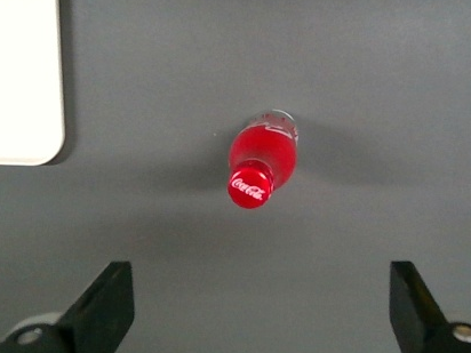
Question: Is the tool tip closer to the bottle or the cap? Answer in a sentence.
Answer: The cap is nearest.

